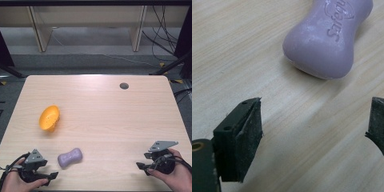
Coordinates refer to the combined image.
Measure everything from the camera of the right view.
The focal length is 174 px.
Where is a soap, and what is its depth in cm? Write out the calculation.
Position in the image: (329, 38)
Opposite edges: (299, 22), (353, 41)
Apparent size = √((353 - 299)² + (41 - 22)²) = 57 px
Real size ≈ 3.9 cm
Distance = focal length × real size / apparent size = 174 × 3.9 / 57 = 11.9 cm
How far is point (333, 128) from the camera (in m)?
0.122
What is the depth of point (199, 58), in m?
0.128
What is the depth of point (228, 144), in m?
0.064
